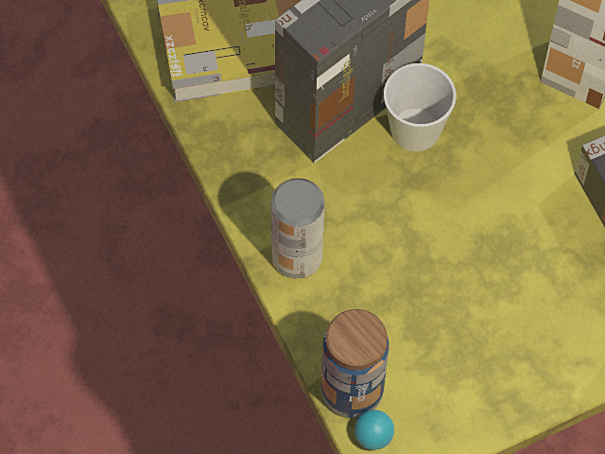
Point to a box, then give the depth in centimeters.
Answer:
(340, 65), 210.8 centimeters

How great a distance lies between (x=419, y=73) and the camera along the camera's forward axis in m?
2.229

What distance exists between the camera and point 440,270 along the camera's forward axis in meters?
2.202

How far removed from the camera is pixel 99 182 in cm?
306.2

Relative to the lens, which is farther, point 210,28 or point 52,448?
point 52,448

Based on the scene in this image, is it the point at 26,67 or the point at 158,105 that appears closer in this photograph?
the point at 158,105

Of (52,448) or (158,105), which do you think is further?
(52,448)

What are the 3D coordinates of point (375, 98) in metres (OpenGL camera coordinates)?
(0.077, 0.135, -2.242)

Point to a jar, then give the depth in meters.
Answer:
(354, 362), 2.005 meters

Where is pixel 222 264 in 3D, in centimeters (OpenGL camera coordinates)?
(-11.3, -5.3, -300.8)

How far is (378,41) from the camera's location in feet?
6.989

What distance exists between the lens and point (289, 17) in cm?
208.0

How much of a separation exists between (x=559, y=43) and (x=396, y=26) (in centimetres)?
19.1

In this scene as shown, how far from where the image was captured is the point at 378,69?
218.7 centimetres

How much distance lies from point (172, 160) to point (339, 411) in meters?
1.026

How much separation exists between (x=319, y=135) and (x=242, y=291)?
81.4 cm

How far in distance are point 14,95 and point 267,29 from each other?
919 millimetres

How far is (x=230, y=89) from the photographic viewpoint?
2284 mm

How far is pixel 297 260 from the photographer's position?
7.057 feet
